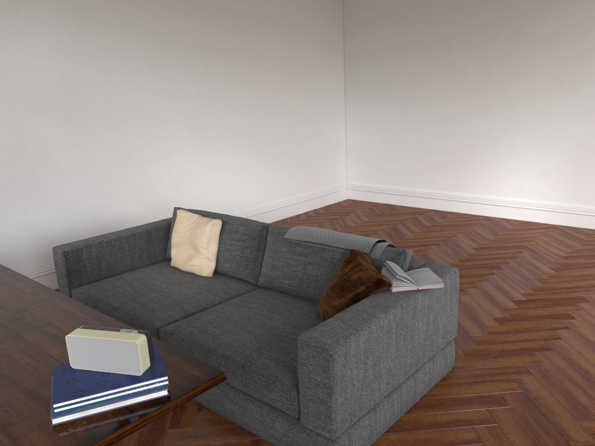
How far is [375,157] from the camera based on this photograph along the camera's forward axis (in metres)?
7.61

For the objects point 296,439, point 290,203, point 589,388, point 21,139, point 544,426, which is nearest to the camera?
point 296,439

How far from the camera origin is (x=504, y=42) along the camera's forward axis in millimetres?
6059

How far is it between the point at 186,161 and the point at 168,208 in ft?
1.86

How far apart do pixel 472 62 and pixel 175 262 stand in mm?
4544

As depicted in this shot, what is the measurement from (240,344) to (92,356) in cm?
113

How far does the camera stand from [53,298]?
252 centimetres

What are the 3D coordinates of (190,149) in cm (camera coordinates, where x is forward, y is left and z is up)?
(575, 119, 95)

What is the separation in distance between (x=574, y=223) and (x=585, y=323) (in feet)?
8.98

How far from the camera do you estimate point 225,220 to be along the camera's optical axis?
3.89m

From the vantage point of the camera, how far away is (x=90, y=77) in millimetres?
4787

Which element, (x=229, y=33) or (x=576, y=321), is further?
(x=229, y=33)

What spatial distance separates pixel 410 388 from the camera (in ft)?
9.02

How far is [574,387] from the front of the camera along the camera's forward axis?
114 inches

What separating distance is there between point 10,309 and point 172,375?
44.0 inches

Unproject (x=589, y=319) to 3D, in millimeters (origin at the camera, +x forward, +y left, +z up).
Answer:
(3697, -2095, -613)

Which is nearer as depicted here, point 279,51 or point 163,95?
point 163,95

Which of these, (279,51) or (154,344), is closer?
(154,344)

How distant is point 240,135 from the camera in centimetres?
626

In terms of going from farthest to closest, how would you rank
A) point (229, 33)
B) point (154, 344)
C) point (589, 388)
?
point (229, 33), point (589, 388), point (154, 344)

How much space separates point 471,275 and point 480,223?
6.14ft

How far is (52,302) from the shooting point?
2475 millimetres

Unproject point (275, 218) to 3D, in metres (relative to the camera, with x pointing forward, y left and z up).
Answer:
(6.92, 0.30, 0.22)
